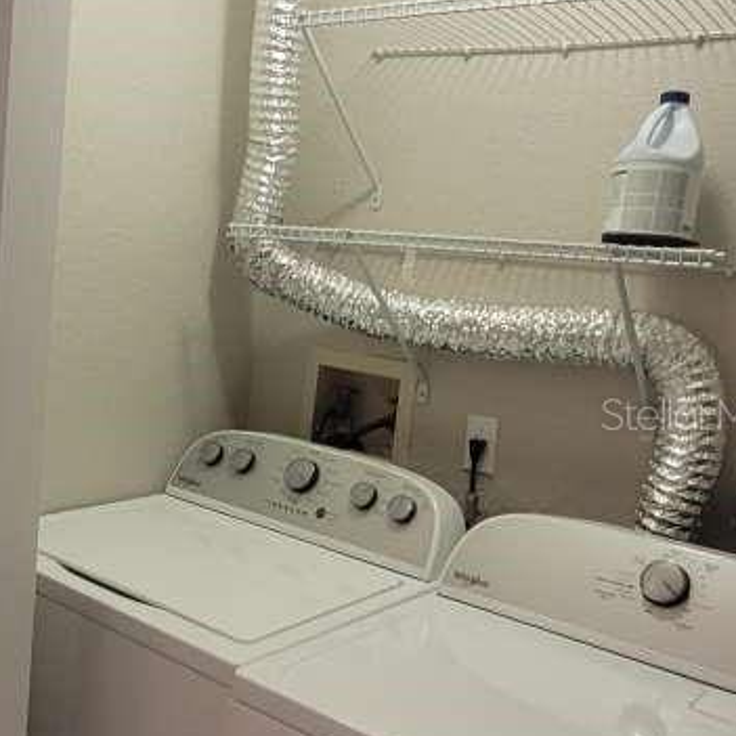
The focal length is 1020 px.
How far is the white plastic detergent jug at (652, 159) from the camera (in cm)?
164.5
